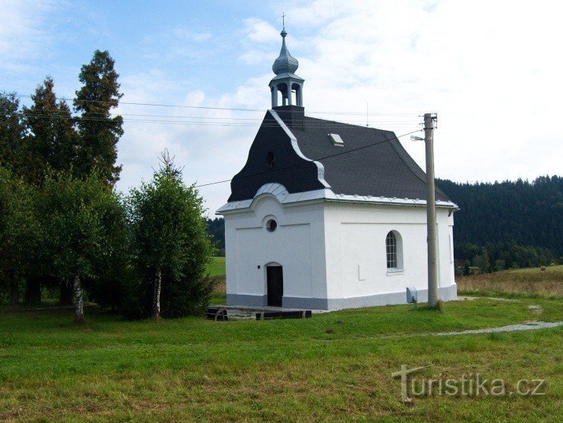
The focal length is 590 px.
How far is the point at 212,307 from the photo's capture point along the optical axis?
23947 millimetres

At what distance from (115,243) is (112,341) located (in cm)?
526

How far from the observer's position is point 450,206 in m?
29.6

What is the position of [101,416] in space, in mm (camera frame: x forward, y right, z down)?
(7501, -2283, 2598)

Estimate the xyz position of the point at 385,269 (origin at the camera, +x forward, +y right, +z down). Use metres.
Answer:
(25.47, 4.50, 2.51)

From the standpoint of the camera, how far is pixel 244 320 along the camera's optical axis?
64.0 ft

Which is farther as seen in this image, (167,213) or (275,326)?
(167,213)

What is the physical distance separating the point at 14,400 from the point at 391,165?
2267 centimetres

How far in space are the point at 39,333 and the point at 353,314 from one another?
9525mm

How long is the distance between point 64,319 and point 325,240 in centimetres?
1000

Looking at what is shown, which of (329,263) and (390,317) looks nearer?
(390,317)

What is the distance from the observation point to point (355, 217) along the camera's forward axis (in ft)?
80.1

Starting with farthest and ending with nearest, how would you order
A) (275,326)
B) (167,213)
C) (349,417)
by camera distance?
(167,213), (275,326), (349,417)

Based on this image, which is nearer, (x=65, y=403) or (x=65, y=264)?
(x=65, y=403)

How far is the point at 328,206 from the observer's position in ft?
76.5

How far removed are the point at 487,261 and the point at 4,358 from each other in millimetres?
62862

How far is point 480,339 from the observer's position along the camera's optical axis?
13.6 metres

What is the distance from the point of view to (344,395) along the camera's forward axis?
27.8 ft

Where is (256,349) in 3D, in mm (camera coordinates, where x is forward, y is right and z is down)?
(12559, -527, 2929)

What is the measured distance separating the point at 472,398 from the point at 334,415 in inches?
84.6

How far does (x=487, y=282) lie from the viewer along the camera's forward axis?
35.8 m

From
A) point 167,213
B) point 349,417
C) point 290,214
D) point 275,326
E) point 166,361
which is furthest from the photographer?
point 290,214

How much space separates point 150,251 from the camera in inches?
772
